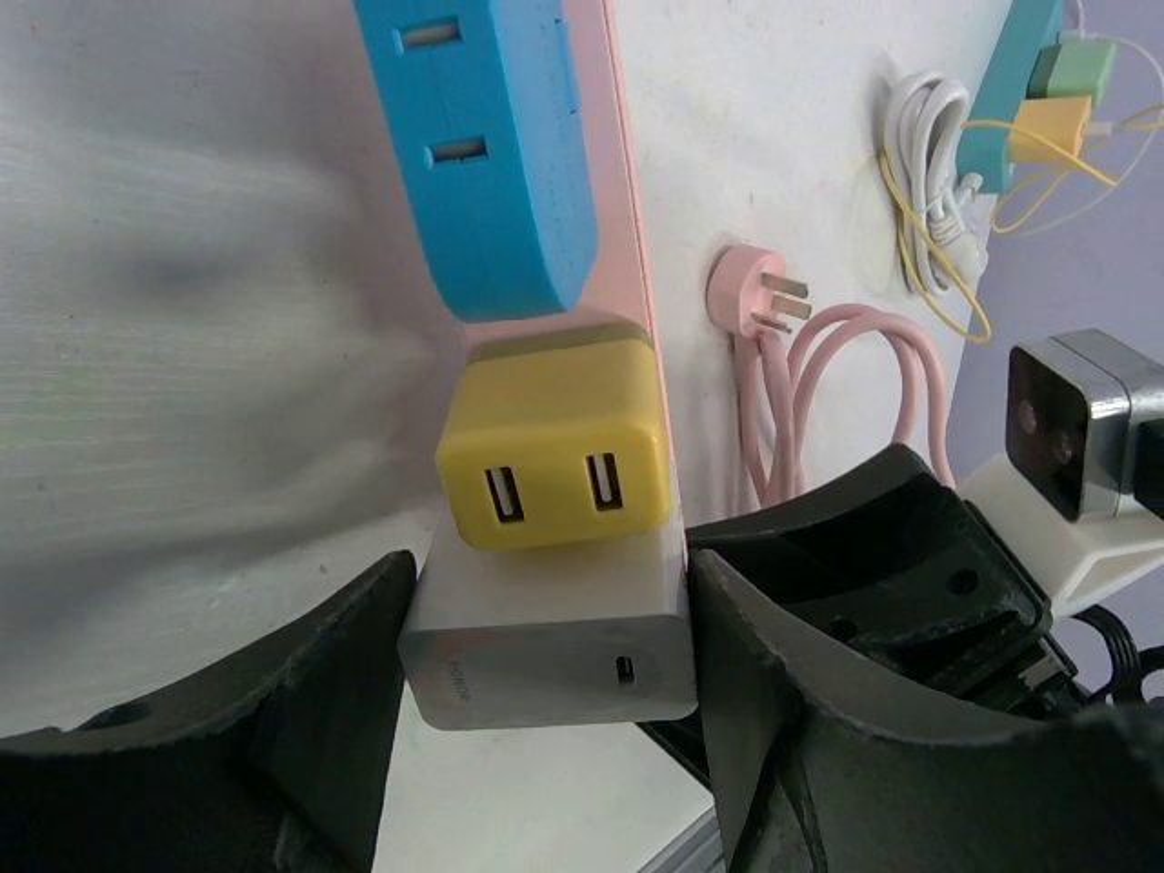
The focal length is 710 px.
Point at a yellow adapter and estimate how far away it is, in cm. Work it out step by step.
Pixel: (551, 453)
Endpoints: (437, 454), (665, 425)
Apparent size = √((665 − 437)² + (454 − 425)²) = 230 px
Real size ≈ 3.9 cm
Depth = focal length × real size ÷ apparent size = 710 × 3.9 ÷ 230 = 12.0 cm
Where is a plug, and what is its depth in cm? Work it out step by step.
Pixel: (753, 299)
Endpoints: (708, 291), (808, 291)
Apparent size = 808 − 708 = 100 px
Real size ≈ 3.9 cm
Depth = focal length × real size ÷ apparent size = 710 × 3.9 ÷ 100 = 27.7 cm
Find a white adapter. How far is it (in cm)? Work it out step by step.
Pixel: (564, 635)
Endpoints: (405, 626), (688, 612)
Apparent size = √((688 − 405)² + (626 − 612)²) = 283 px
Real size ≈ 4.9 cm
Depth = focal length × real size ÷ apparent size = 710 × 4.9 ÷ 283 = 12.3 cm
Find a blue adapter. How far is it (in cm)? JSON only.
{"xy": [475, 73], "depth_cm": 9.2}
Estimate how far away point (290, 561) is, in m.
0.17
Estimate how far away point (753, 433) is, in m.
0.34
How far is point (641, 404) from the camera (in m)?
0.12
